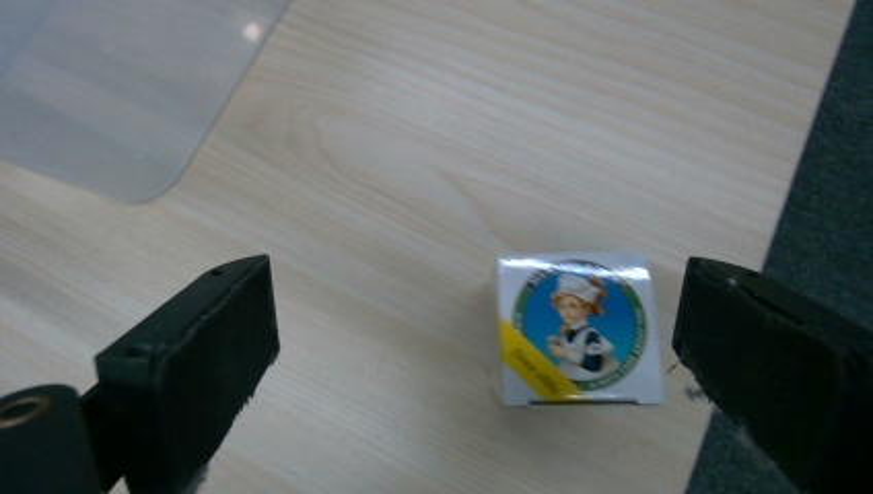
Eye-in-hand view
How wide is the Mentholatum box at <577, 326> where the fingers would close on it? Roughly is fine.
5 cm.
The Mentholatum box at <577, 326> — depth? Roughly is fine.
13 cm.
